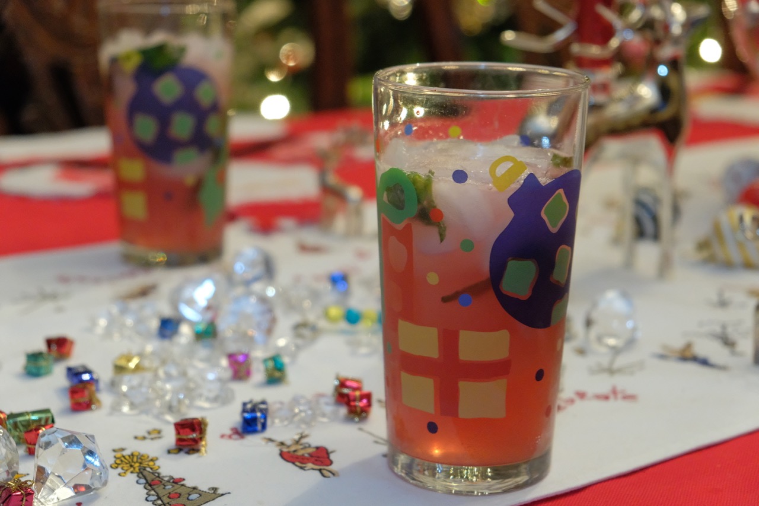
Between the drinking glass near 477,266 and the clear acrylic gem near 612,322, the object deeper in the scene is the clear acrylic gem.
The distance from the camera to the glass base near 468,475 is 17.5 inches.
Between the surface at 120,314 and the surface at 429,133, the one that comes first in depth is the surface at 429,133.
